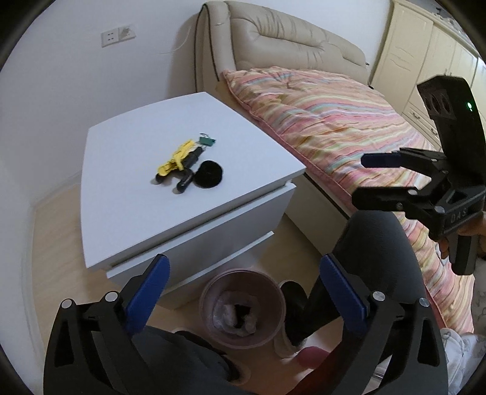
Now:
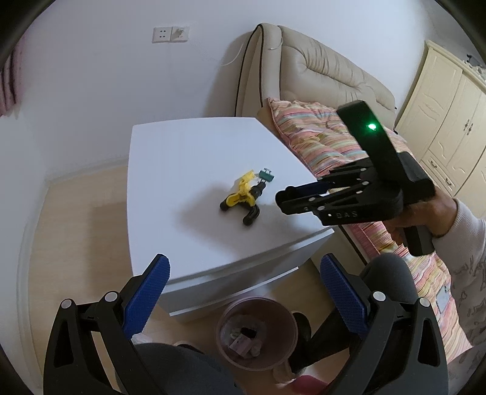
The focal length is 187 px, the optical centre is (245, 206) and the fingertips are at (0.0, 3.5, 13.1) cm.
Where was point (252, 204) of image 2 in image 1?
[182, 168]
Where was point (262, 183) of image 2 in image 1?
[199, 148]
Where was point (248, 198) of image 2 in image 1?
[178, 164]
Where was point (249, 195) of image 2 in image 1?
[178, 161]
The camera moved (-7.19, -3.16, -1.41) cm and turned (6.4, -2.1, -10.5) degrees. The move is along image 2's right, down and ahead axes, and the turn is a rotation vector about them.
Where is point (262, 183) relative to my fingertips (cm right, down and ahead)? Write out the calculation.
Same point in image 1: (199, 148)
Lens distortion: small
Without the rotation = (199, 148) rotated by (-6.4, 2.1, 10.5) degrees = (216, 164)
Disparity in x = 216 - 262 = -46 px
Pixels from centre = 216 - 245 = -29 px
Depth = (focal length × move right - pixels from centre × move ahead) / disparity = (187 × (-7.19) - (-29) × (-1.41)) / (-46) = (-1344.53 - 40.89) / (-46) = -1385.42 / (-46) = 30.1 cm
Right of the camera = (x - centre x) × depth / focal length = (262 - 245) × 30.1 / 187 = 2.7 cm
Down from the camera = (y - centre y) × depth / focal length = (183 - 206) × 30.1 / 187 = -3.7 cm
From the fingertips = (right, down, depth) - fingertips = (2.7, -3.7, 30.1) - (0.0, 3.5, 13.1) = (2.7, -7.2, 17.0) cm
Between the fingers? no
